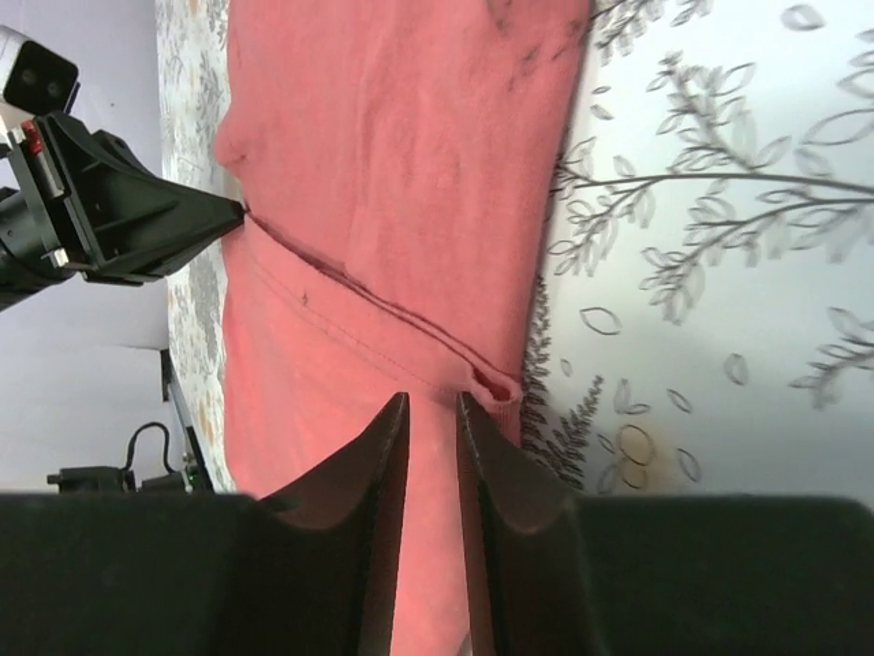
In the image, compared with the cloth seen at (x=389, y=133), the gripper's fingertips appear lower.
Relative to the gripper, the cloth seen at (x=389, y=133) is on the left.
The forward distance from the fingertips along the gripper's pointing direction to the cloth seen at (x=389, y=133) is 0.08 metres.
